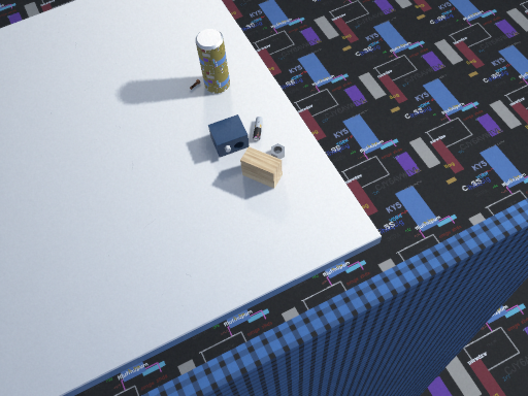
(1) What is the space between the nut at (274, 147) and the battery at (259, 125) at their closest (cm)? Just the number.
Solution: 3
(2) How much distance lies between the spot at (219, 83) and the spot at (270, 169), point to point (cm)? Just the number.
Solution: 24
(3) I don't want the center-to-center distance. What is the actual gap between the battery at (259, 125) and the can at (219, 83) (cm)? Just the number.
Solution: 10
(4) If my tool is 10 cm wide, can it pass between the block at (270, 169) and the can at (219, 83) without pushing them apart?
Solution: Yes
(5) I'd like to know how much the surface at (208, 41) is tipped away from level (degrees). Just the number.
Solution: 2
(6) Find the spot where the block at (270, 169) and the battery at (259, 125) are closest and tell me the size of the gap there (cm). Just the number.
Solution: 5
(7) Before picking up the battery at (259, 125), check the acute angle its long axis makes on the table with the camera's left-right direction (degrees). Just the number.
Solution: 83
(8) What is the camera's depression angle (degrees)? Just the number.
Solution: 60
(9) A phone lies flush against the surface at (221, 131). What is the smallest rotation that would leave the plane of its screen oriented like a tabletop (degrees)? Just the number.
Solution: 0
